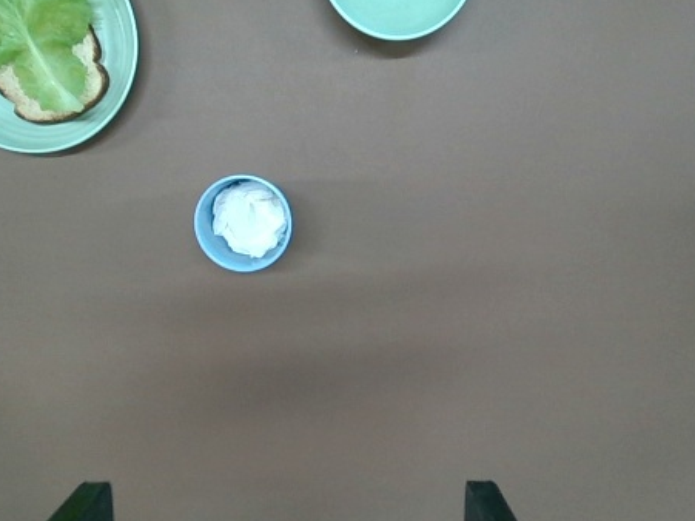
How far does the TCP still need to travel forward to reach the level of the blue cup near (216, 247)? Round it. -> 36 cm.
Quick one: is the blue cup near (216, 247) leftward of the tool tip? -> Yes.
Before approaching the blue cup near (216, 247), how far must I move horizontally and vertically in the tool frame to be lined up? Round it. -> Left: 9 cm, up: 5 cm.
